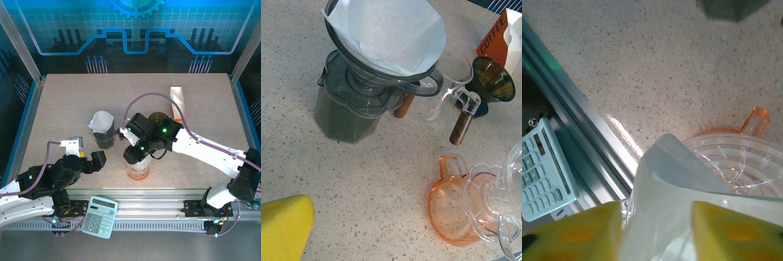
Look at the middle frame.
To grasp the grey carafe near (348,125), the jaws have to slide left.
In camera coordinates, the grey carafe near (348,125) has a depth of two hundred fifty-eight millimetres.
